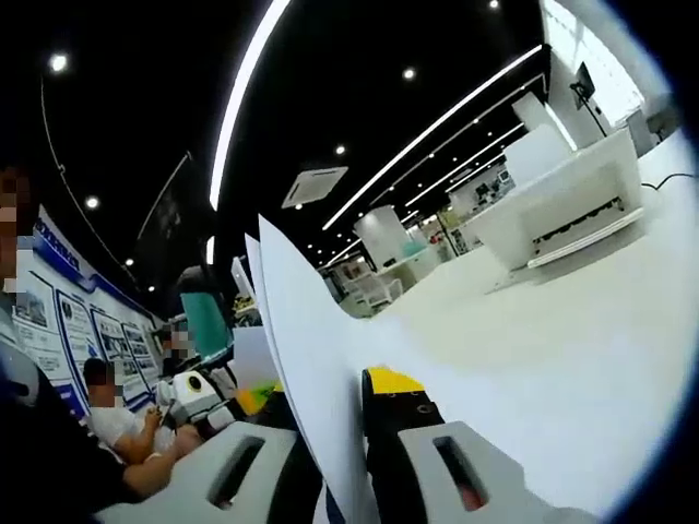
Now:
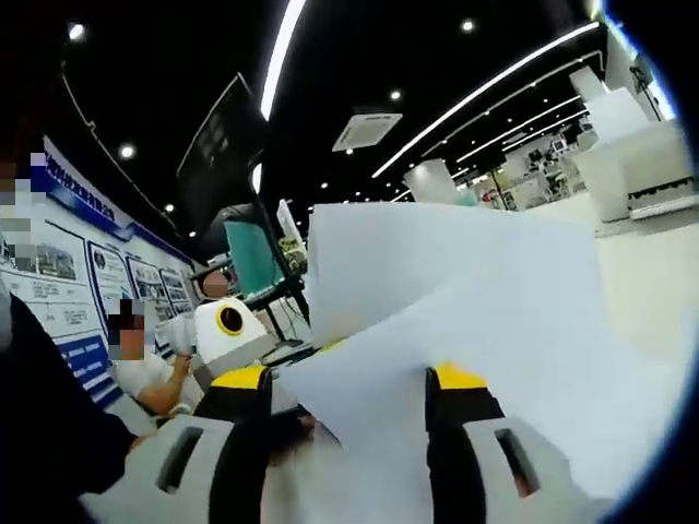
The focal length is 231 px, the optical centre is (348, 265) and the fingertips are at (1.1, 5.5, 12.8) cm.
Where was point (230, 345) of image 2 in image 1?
[195, 397]
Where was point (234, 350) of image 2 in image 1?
[197, 401]
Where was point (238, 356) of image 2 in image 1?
[200, 404]
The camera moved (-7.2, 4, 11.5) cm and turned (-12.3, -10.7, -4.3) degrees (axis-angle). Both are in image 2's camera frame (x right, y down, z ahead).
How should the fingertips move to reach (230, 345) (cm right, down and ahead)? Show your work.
Match in image 1: (195, 397)
Lens distortion: too large to triangulate
Depth ≈ 17.7 cm
Right of the camera ≈ -10.4 cm
Down from the camera ≈ 7.1 cm
From the fingertips = (right, down, depth) - fingertips = (-10.4, 7.1, 17.7) - (1.1, 5.5, 12.8) = (-11.5, 1.6, 4.9) cm
Between the fingers? no
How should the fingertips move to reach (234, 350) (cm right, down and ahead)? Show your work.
Match in image 1: (197, 401)
Lens distortion: too large to triangulate
Depth ≈ 17.6 cm
Right of the camera ≈ -10.1 cm
Down from the camera ≈ 7.6 cm
From the fingertips = (right, down, depth) - fingertips = (-10.1, 7.6, 17.6) - (1.1, 5.5, 12.8) = (-11.2, 2.1, 4.8) cm
Between the fingers? no
